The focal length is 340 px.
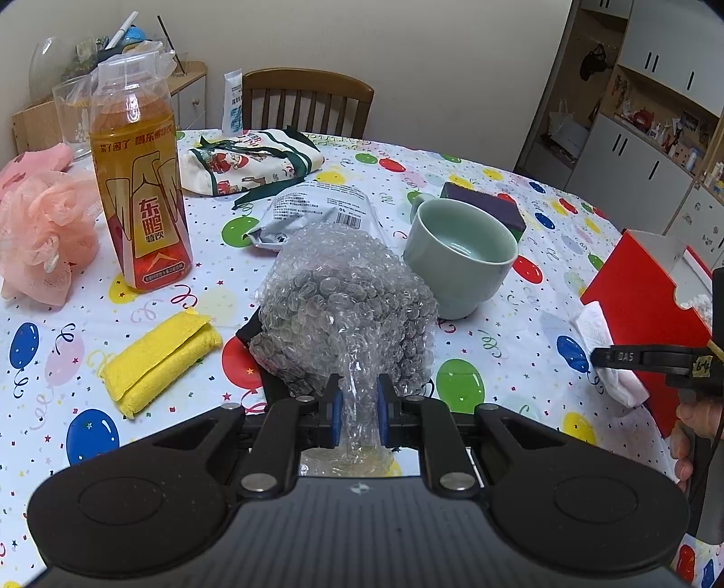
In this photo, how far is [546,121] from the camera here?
7.699ft

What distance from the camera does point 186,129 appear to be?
2.557 ft

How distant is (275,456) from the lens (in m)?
0.066

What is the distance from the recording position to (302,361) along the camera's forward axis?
0.150 meters

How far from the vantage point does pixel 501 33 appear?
0.841 m

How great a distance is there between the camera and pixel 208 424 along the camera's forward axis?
0.262 ft

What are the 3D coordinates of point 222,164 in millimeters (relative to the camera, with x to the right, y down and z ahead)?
(-153, -153, 336)

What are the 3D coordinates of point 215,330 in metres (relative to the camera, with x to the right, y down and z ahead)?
(-0.095, 0.020, 0.211)

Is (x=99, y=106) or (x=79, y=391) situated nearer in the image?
(x=99, y=106)

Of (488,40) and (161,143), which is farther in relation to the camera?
(488,40)

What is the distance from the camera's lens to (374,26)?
2.695 feet

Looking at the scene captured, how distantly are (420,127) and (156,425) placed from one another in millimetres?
1229

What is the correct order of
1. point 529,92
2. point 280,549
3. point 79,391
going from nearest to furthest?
point 280,549 → point 79,391 → point 529,92

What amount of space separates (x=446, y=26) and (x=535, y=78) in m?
0.414

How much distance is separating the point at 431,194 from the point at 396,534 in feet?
1.420

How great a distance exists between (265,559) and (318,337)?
11.1cm

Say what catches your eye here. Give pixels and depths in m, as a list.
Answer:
- chair (309,81): 0.906 m
- orange drink bottle (138,181): 0.174 m
- printed pouch (254,161): 0.351 m
- green cup (459,256): 0.217 m
- red box (643,317): 0.252 m
- yellow cloth (159,358): 0.181 m

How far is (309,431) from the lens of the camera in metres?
0.089
